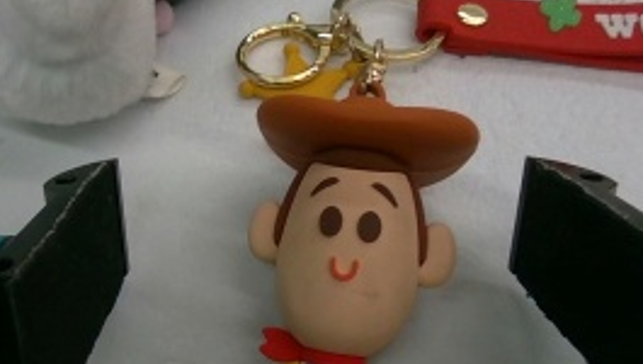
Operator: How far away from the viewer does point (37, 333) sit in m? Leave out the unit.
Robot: 0.061
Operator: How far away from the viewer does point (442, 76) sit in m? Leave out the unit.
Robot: 0.135
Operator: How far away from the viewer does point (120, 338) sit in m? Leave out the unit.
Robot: 0.100
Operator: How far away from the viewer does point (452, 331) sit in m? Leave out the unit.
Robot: 0.104
